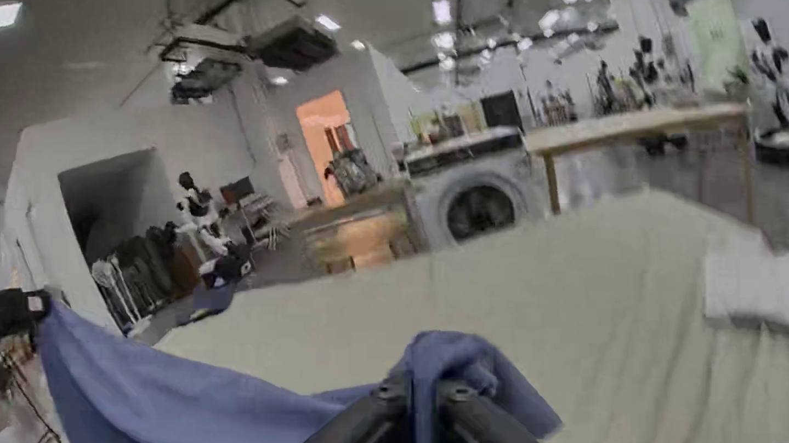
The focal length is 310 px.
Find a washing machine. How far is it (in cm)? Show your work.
Location: (474, 184)
Opposite edges: (416, 203), (531, 167)
Span in pixels = sqrt((531 - 416)^2 + (203 - 167)^2) = 121 px
True span: about 60.7 cm
Distance = focal length * true span / span in pixels = 310 * 60.7 / 121 = 155.5 cm
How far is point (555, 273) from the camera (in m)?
0.694
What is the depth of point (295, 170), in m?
6.528
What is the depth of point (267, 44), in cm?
431.5
